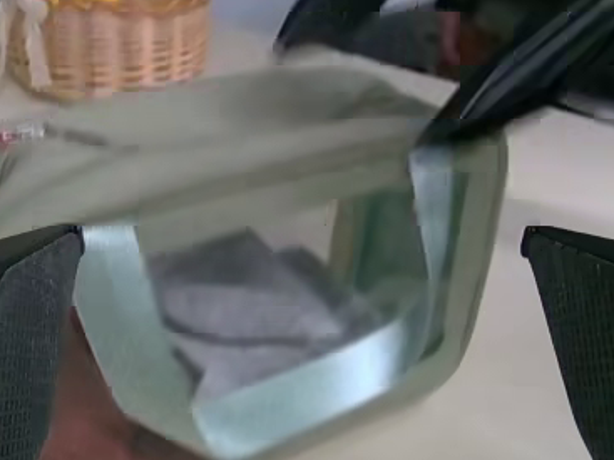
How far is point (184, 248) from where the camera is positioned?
19.9cm

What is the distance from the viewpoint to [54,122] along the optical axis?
233 mm

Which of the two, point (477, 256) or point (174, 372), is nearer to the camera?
point (174, 372)

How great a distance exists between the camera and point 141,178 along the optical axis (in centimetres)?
19.6

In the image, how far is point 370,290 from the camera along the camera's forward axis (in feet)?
0.957

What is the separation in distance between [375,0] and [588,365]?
6.77 inches

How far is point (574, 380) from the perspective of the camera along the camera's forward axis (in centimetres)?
9.2

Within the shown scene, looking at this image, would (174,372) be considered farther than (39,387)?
Yes

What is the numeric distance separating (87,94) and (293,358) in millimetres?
397

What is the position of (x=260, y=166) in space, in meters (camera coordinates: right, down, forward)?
(-0.015, -0.020, 0.208)

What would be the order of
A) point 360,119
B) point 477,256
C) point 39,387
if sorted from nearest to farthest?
point 39,387 < point 360,119 < point 477,256

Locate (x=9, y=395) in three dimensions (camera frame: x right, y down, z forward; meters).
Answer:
(-0.033, 0.019, 0.071)

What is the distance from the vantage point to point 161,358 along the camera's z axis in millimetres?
216

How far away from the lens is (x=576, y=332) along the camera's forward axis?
0.301 feet

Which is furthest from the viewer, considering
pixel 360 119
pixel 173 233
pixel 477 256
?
pixel 477 256

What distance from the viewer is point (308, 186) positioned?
0.218 metres

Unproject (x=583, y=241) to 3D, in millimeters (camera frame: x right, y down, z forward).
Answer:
(37, 2, 93)

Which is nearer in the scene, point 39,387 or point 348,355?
point 39,387

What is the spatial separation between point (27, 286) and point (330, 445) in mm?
255

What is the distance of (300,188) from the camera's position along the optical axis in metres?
0.216

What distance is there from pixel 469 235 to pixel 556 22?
0.110m

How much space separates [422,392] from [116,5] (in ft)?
1.326
